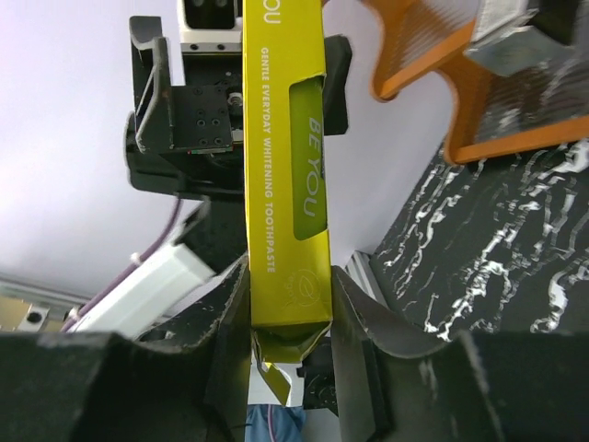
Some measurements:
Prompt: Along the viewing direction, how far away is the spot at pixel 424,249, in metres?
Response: 0.546 m.

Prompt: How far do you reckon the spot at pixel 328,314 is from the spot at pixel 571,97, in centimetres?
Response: 41.6 cm.

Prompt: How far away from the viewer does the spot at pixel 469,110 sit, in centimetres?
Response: 50.3 cm.

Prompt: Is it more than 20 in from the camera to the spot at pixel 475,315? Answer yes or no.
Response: No.

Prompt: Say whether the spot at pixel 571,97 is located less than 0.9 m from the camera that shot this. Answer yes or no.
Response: Yes.

